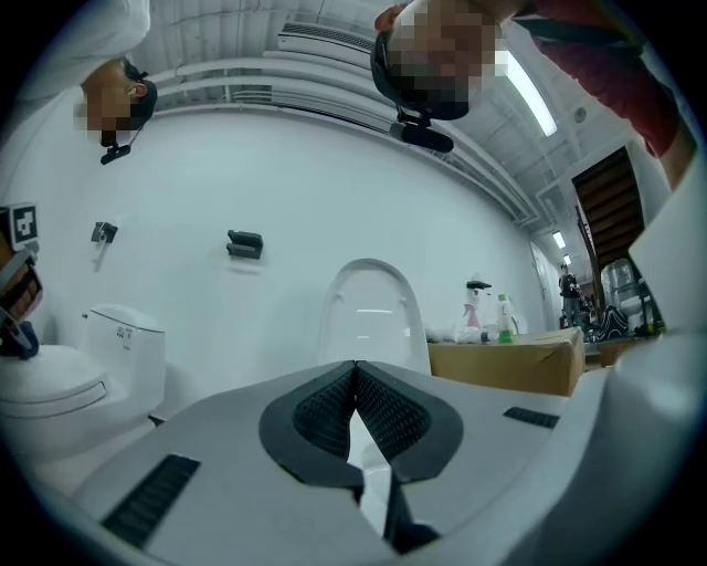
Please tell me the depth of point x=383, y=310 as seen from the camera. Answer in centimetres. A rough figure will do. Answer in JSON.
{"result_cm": 66}
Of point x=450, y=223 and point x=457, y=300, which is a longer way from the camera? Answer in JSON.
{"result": "point x=450, y=223"}
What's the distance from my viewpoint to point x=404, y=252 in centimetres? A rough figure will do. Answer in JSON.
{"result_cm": 120}
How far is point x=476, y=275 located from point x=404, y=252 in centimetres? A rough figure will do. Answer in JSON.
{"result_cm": 84}
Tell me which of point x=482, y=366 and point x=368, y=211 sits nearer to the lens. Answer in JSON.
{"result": "point x=482, y=366"}
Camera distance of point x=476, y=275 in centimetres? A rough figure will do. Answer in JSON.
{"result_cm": 139}
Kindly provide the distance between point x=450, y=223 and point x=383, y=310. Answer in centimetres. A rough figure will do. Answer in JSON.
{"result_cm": 143}
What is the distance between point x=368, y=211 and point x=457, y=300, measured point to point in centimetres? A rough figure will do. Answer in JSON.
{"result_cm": 103}
